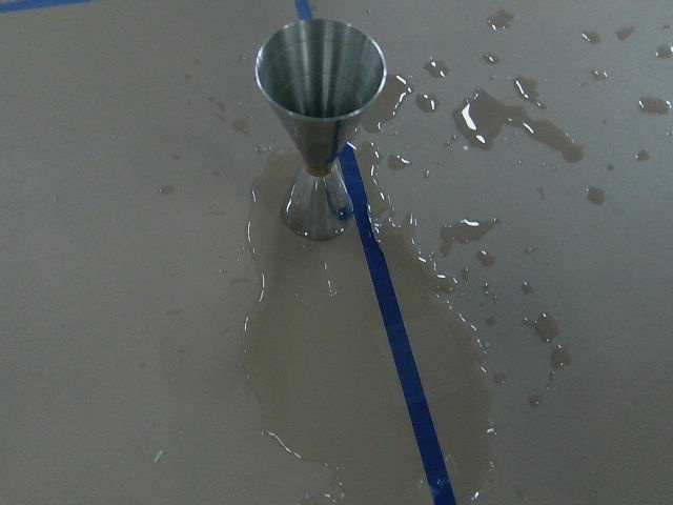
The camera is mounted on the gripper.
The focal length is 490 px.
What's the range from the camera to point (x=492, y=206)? It's about 11.5 inches away.
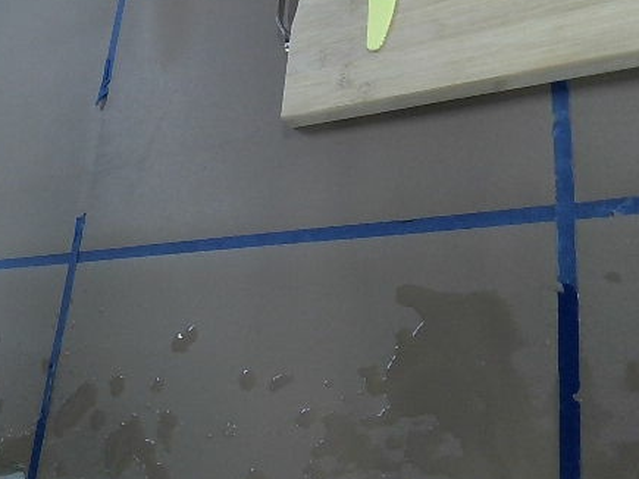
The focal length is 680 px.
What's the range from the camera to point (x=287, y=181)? It's about 19.5 inches away.
